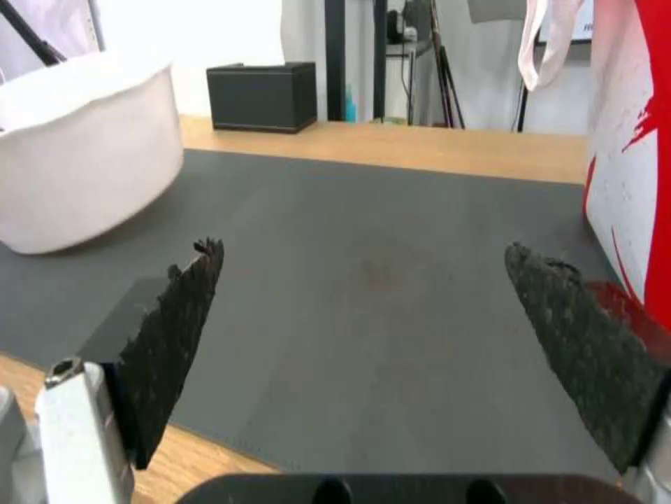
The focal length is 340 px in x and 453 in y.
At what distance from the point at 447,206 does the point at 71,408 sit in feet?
1.27

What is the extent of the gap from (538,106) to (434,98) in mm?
740

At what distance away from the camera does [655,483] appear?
0.07 metres

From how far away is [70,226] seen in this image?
1.069 ft

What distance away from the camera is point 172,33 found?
849mm

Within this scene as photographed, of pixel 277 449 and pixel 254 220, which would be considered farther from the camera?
pixel 254 220

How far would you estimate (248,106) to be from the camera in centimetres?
70.9

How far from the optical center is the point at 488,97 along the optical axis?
2.65 m

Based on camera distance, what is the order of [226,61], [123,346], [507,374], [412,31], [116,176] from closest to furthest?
[123,346], [507,374], [116,176], [226,61], [412,31]

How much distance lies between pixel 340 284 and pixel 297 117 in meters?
0.47

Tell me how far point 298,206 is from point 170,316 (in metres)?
0.33

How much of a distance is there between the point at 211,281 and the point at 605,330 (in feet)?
0.39

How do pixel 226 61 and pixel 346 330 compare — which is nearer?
pixel 346 330

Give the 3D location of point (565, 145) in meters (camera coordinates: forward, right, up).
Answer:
(0.574, 0.386, 0.134)

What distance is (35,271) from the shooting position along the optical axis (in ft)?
1.08

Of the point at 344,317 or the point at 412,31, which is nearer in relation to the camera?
the point at 344,317

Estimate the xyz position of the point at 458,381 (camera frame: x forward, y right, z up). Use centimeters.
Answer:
(21.3, 7.6, -6.0)

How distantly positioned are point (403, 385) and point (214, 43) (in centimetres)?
82.6

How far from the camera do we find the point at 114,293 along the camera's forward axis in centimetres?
29.6

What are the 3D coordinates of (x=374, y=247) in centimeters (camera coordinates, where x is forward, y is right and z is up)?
(33.8, 3.8, 0.3)

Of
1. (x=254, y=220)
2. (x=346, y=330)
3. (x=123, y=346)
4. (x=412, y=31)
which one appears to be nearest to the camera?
(x=123, y=346)

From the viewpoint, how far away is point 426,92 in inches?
95.89

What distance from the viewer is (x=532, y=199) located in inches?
16.06
